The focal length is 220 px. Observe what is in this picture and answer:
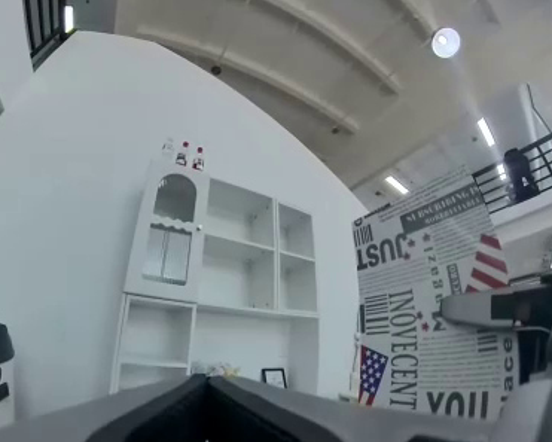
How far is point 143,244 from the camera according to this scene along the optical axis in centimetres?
77.9

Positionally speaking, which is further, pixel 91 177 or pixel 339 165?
pixel 339 165

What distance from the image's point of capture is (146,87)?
1.56 meters

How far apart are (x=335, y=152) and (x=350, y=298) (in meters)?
4.98

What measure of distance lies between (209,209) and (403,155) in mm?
5312

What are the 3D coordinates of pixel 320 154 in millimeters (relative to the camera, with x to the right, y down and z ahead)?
(1160, -1708, 6022)

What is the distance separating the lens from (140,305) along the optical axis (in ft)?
2.85

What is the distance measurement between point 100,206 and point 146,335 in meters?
0.73

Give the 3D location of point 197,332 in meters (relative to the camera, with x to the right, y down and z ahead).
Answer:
(-0.378, 0.560, 0.986)

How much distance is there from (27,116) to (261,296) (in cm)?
189.8

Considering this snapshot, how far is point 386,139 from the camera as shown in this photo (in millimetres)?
5499

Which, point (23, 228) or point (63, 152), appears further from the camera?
point (63, 152)

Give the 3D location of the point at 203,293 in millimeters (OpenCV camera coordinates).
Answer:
(-372, 379, 1089)

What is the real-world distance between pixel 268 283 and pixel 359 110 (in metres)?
5.70

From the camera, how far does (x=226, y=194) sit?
125.6cm

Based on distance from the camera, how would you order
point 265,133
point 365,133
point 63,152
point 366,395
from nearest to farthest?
1. point 366,395
2. point 63,152
3. point 265,133
4. point 365,133

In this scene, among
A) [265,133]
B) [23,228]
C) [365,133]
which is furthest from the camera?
[365,133]

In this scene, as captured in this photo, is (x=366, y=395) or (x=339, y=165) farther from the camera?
(x=339, y=165)

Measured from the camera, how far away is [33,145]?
0.85 meters

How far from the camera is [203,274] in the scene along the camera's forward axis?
1.13m

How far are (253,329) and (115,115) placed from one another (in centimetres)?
168.3

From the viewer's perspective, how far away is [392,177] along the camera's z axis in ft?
19.74

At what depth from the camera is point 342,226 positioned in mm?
2168
